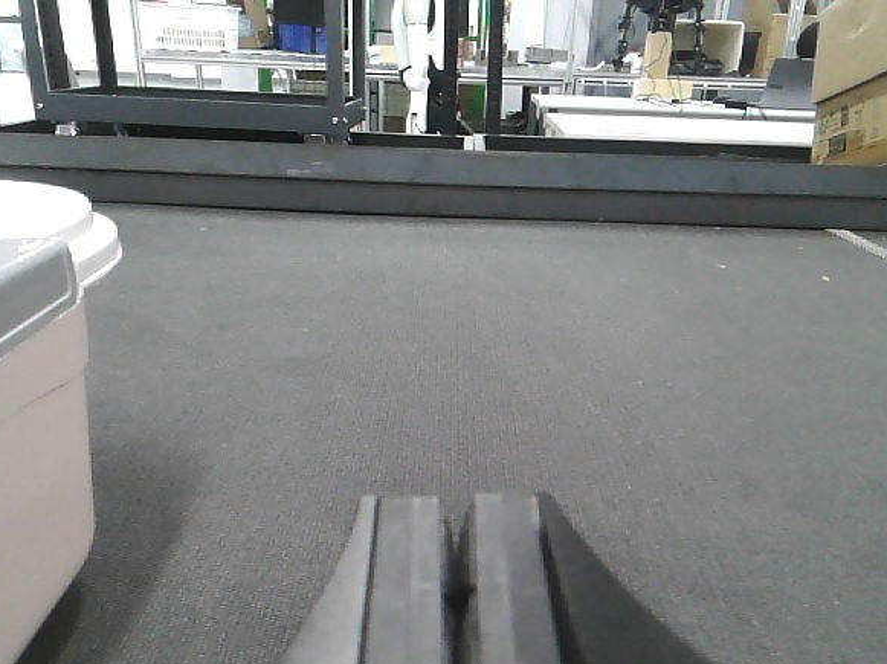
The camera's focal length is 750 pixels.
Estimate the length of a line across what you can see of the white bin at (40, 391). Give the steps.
Actual span ≈ 18.9 cm
Edge pixels: (40, 185), (40, 623)
Apparent span = 623 - 185 = 438 px
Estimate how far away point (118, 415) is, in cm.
45.6
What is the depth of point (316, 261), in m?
0.767
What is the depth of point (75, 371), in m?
0.280
